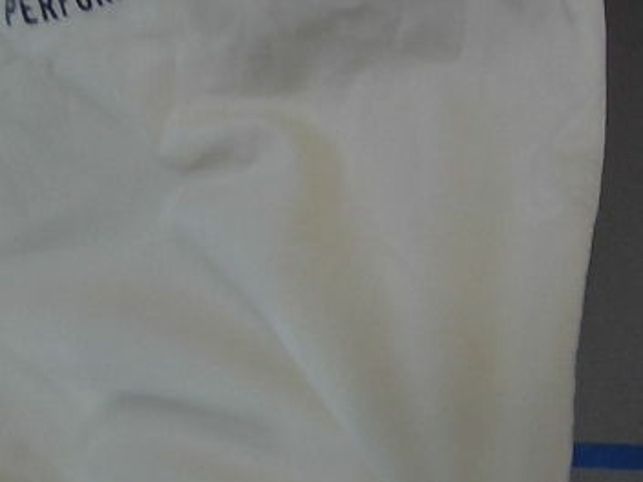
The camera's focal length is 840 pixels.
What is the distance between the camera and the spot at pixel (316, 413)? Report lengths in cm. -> 22.2 cm
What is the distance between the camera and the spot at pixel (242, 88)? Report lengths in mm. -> 252 mm
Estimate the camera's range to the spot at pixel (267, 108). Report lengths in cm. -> 24.7 cm
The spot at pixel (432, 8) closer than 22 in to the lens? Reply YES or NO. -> YES
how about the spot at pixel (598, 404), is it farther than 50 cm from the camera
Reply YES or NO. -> NO
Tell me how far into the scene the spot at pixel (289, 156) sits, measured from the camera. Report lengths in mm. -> 238 mm
